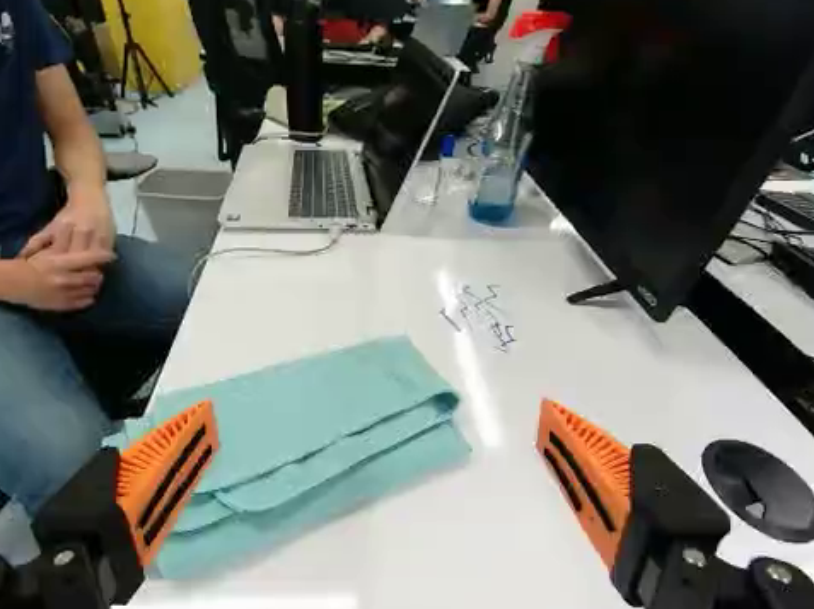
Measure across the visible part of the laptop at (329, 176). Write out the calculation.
Actual span ≈ 30.2 cm
Edge pixels: (249, 229), (448, 99)
Apparent span = √((448 - 249)² + (229 - 99)²) = 238 px
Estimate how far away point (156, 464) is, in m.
0.132
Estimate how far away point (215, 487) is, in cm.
26.2
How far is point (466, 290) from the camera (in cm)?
50.1
